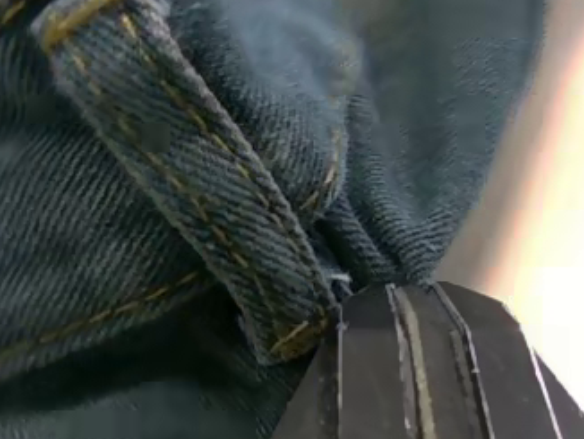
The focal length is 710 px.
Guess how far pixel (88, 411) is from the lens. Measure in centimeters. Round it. 9 centimeters.
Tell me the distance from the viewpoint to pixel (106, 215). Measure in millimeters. 87 millimeters.
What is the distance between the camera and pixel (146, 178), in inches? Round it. 3 inches.
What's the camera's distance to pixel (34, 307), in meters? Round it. 0.09 meters.
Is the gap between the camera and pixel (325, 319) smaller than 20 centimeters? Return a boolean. True
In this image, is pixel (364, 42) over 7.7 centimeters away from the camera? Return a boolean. True
